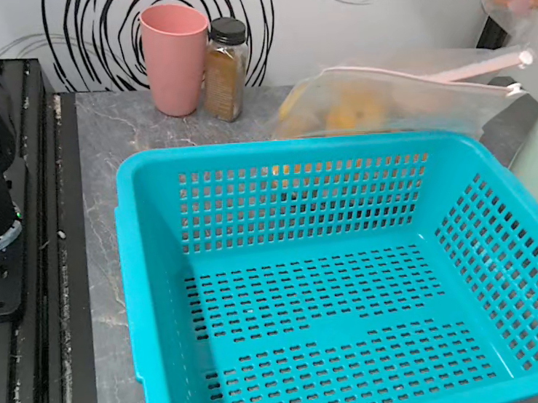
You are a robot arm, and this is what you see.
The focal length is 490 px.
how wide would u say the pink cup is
around 2.8 in
